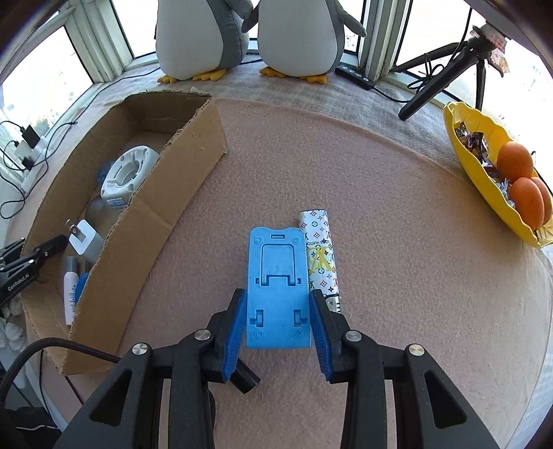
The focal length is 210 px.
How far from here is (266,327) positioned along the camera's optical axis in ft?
0.365

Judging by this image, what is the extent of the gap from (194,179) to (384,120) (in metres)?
0.234

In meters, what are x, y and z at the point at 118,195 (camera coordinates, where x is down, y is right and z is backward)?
(-0.032, -0.114, -0.119)

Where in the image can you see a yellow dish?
(476, 172)

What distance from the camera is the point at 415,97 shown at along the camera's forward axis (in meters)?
0.188

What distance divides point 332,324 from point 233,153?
0.180 meters

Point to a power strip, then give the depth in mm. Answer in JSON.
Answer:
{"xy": [356, 78], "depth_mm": 242}

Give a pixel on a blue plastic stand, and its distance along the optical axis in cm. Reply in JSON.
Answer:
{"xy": [276, 262], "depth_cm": 12.6}

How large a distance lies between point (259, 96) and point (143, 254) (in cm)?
23.5

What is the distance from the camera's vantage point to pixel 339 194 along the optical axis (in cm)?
17.7

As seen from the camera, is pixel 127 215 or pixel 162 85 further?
pixel 162 85

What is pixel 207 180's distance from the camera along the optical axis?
18.7 cm

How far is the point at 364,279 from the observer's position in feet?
0.497

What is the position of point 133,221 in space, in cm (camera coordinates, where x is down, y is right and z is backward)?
(-1.2, -9.3, -11.6)

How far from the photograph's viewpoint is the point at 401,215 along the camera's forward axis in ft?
0.552

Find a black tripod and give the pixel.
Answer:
(439,79)

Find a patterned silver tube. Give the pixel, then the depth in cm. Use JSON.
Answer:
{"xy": [319, 249], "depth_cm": 15.0}

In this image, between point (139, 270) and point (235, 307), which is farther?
point (139, 270)

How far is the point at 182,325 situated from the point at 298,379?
9.5cm

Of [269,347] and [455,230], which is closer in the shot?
[269,347]

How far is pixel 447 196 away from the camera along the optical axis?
17.4cm

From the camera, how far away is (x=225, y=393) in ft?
0.413
